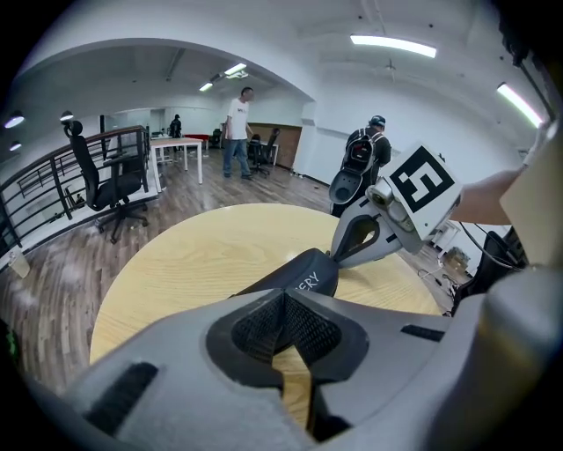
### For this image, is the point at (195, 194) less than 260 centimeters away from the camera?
Yes.

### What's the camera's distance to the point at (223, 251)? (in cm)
20.4 centimeters or so.

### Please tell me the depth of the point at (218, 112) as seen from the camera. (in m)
It's about 4.592 meters away.

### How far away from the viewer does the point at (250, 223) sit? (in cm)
The point at (250, 223) sits about 28.2 centimeters away.

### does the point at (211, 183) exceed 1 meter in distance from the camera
Yes.

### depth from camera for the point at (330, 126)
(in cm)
Close to 291.3 centimeters.

